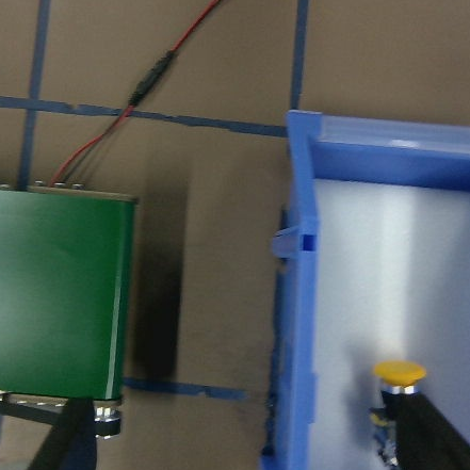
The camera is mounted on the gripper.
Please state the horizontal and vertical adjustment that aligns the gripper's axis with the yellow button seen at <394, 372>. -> right 13.2 cm, then down 7.7 cm
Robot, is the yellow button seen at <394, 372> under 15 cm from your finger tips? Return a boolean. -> false
